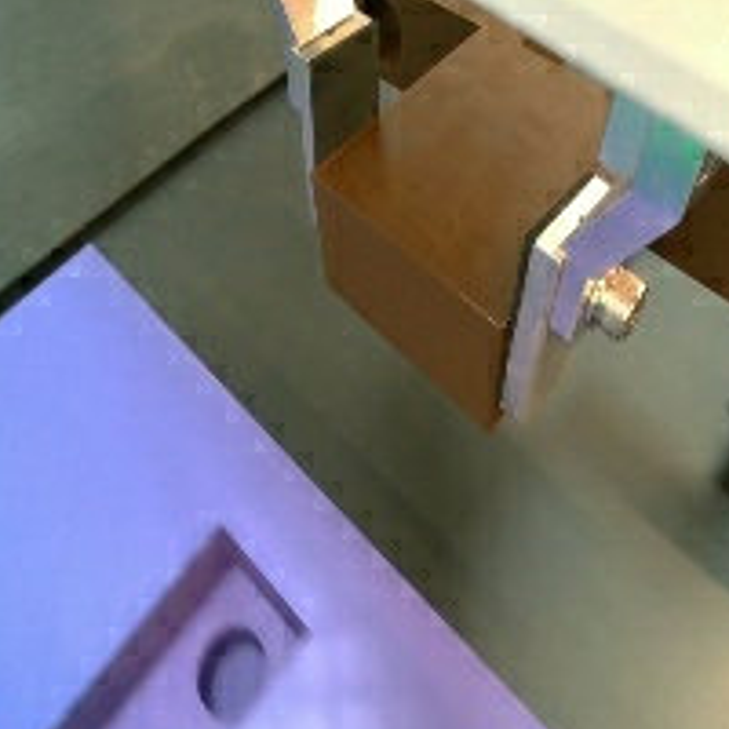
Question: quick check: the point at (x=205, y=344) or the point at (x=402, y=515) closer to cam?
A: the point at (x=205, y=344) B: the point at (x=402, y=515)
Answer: B

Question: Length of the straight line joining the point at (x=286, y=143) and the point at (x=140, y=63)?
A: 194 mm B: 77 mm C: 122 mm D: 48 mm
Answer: B

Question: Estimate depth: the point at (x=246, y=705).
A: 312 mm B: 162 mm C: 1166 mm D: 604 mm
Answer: B

